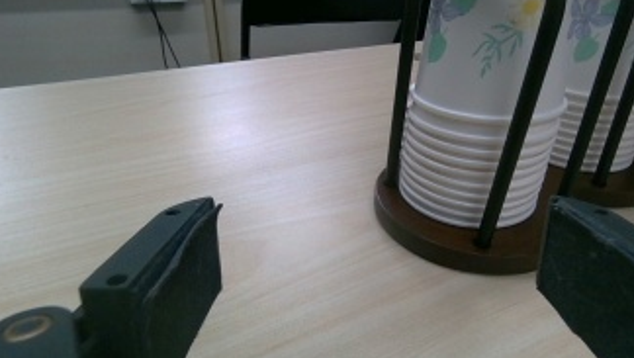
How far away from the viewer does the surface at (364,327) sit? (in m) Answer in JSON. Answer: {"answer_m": 0.165}
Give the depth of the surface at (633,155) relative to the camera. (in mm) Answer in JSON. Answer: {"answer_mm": 246}
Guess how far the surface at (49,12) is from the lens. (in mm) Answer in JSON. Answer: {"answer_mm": 1257}
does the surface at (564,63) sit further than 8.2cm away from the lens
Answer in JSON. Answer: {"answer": true}
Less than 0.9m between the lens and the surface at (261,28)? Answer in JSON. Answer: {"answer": false}
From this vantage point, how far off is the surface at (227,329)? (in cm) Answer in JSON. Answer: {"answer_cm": 16.6}
